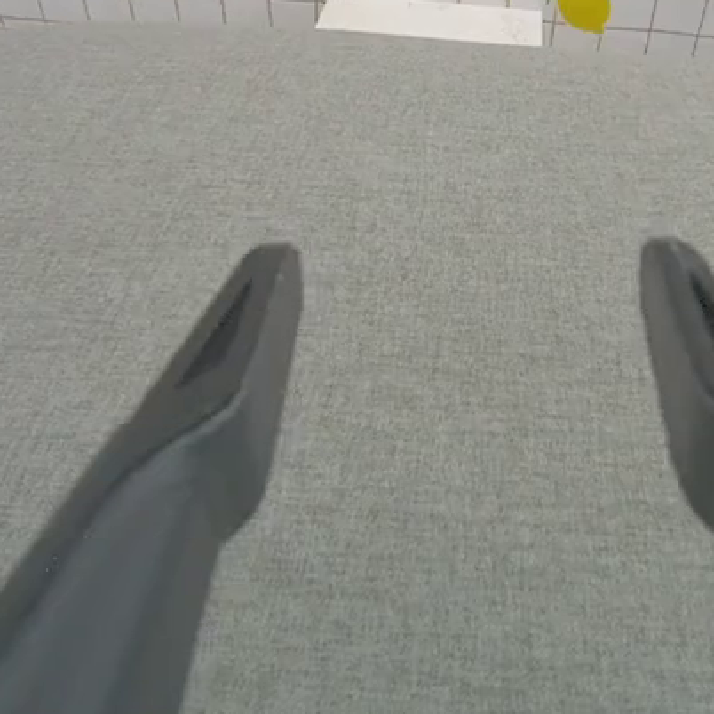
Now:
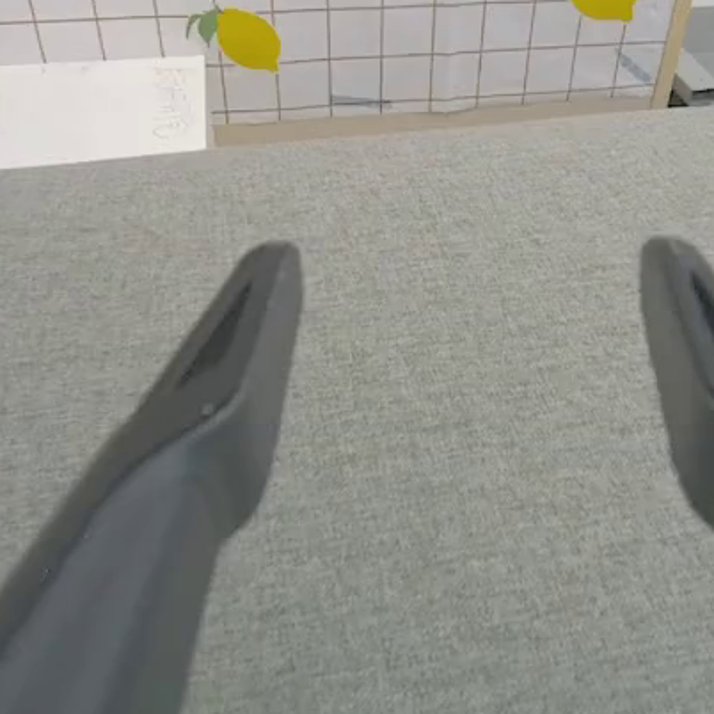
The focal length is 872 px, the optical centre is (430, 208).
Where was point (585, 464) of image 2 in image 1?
out of view
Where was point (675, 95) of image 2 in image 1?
out of view
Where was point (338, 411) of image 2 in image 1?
out of view
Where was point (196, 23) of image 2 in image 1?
out of view
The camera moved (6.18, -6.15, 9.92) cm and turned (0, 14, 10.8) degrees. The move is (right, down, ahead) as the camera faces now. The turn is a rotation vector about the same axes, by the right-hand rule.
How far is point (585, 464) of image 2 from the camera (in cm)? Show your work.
Match in image 1: out of view, so can't triangulate
Depth by eye ≈ 19.5 cm
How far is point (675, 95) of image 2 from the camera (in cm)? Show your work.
Match in image 1: out of view, so can't triangulate
Depth by eye ≈ 97.0 cm
